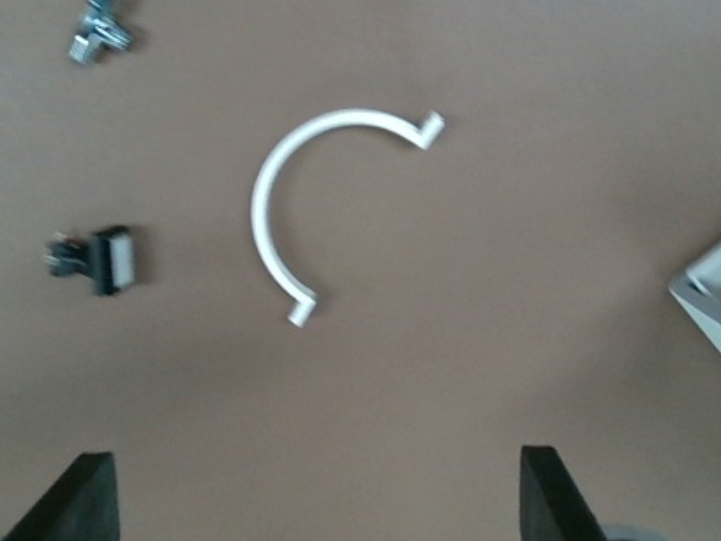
[request] From the camera's view, is the claim 'the white curved plastic strip near (263,203) is not left of the small black-and-white component near (104,259)' mistaken?
[reply] no
[request] Looking at a transparency of this image from its reverse side, is the small black-and-white component near (104,259) to the right or left?
[reply] right
